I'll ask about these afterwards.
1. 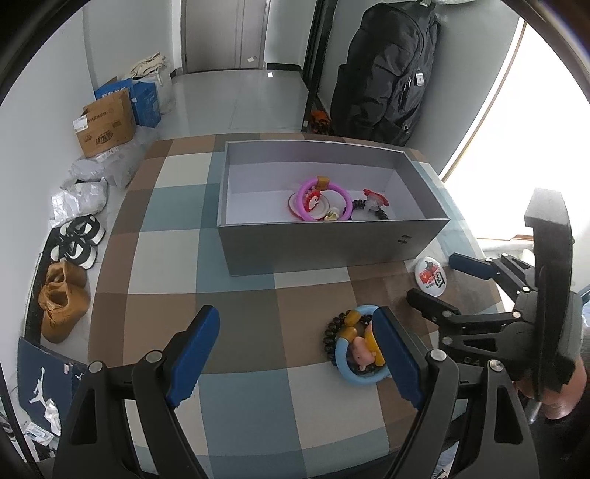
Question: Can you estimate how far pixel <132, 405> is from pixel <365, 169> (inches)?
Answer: The real-world distance between pixel <365, 169> and pixel <132, 405> is approximately 11.9 inches.

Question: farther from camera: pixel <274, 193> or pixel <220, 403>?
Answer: In terms of distance to the camera, between pixel <274, 193> and pixel <220, 403> the larger belongs to pixel <274, 193>.

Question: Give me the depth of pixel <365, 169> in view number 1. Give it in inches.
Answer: Judging by eye, pixel <365, 169> in view number 1 is 8.7 inches from the camera.

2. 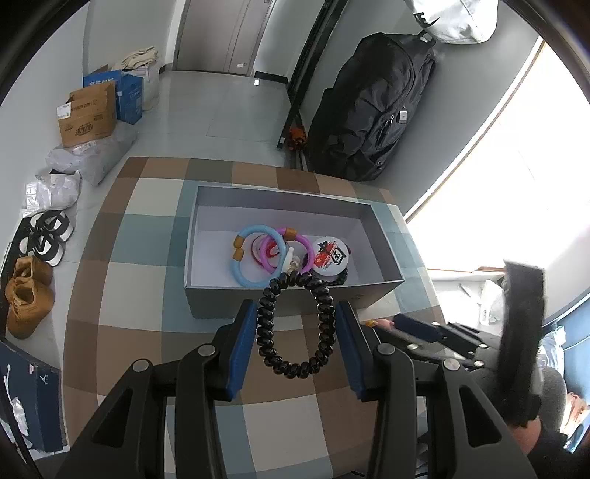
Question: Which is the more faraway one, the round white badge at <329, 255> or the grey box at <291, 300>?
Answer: For the round white badge at <329, 255> versus the grey box at <291, 300>, the deeper object is the round white badge.

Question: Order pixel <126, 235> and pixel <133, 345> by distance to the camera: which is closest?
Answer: In the comparison between pixel <126, 235> and pixel <133, 345>, the closer to the camera is pixel <133, 345>.

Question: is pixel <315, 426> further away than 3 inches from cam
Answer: Yep.

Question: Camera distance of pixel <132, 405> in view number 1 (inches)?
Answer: The range from the camera to pixel <132, 405> in view number 1 is 4.1 inches.

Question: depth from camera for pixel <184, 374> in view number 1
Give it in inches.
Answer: The distance from the camera to pixel <184, 374> in view number 1 is 2.6 inches.

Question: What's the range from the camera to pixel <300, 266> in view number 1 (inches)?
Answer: Pixel <300, 266> in view number 1 sits 7.0 inches from the camera.

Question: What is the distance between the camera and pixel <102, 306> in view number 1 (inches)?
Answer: Judging by eye, pixel <102, 306> in view number 1 is 5.4 inches from the camera.

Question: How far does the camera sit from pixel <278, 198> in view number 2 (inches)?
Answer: Looking through the camera, pixel <278, 198> in view number 2 is about 8.2 inches away.

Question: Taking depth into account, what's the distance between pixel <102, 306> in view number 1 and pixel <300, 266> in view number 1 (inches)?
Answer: The segment joining pixel <102, 306> in view number 1 and pixel <300, 266> in view number 1 has a length of 7.0 inches.

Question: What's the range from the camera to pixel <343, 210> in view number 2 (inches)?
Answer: The photo places pixel <343, 210> in view number 2 at a depth of 9.4 inches.

